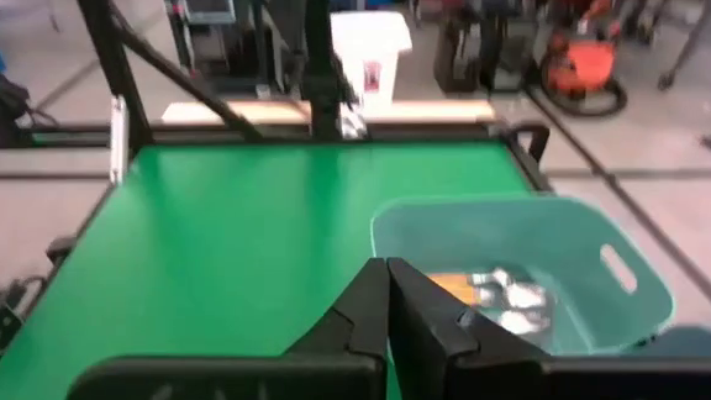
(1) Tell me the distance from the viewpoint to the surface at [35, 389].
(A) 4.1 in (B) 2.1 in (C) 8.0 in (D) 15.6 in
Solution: D
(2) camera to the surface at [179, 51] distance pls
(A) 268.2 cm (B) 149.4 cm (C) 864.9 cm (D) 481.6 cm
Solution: A
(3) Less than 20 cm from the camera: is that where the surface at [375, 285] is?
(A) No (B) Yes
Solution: B
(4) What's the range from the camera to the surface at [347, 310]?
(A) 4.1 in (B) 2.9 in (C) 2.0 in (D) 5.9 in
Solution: B
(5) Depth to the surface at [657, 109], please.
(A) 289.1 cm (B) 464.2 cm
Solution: A
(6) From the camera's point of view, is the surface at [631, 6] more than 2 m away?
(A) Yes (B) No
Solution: A
